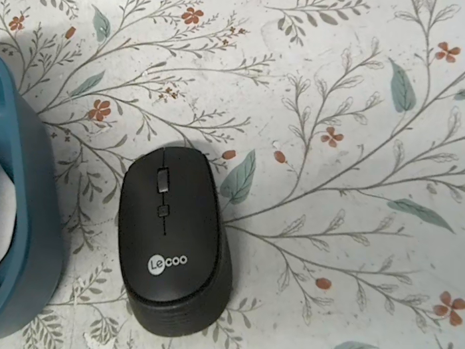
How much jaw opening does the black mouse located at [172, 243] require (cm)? roughly 5.8 cm
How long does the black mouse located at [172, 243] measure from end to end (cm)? roughly 9.7 cm
